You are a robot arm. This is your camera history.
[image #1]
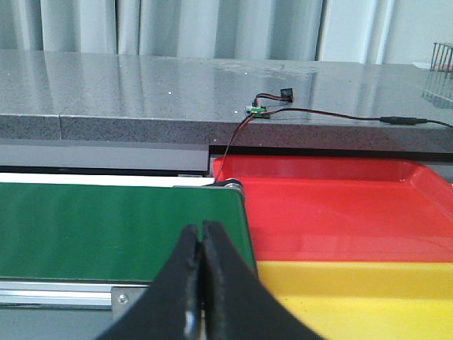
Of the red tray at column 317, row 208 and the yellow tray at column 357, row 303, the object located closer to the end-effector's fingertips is the yellow tray.
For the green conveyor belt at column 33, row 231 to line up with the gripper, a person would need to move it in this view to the right.
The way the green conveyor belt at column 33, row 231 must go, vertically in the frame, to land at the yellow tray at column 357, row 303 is down.
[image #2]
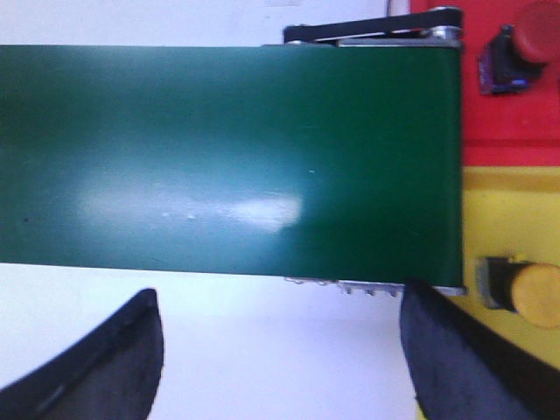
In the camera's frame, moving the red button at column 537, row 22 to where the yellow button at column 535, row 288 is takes 0.7 cm left, 16.0 cm down and 0.9 cm back.
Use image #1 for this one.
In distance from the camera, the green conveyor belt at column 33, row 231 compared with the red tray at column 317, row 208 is closer.
